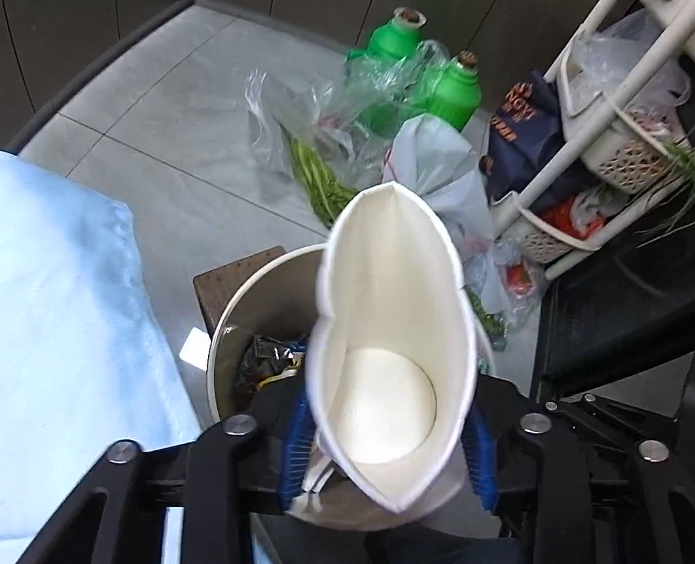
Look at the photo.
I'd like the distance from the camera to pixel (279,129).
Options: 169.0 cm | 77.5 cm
77.5 cm
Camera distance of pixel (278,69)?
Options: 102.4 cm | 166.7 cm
102.4 cm
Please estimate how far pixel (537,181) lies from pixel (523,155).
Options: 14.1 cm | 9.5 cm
9.5 cm
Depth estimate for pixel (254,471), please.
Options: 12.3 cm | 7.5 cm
7.5 cm
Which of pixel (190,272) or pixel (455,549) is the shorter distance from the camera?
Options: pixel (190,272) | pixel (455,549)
pixel (455,549)
